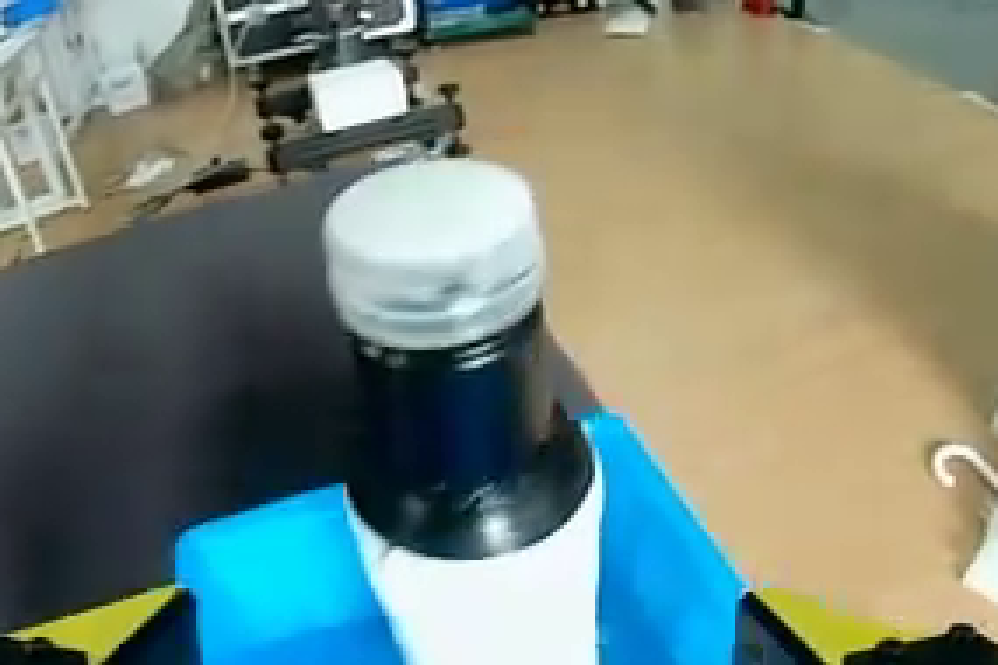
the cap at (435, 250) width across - 3.9 centimetres
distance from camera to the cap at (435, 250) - 12.4 centimetres
